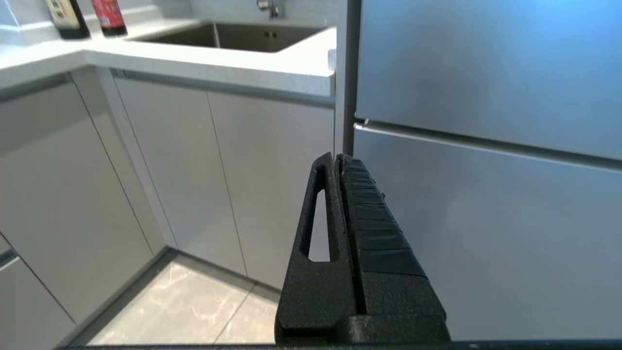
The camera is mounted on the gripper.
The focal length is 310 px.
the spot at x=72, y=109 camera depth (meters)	0.80
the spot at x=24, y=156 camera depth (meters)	0.73
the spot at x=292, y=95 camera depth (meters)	0.60
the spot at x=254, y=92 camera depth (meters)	0.64
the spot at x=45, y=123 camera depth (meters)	0.76
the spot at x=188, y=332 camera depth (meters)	0.98
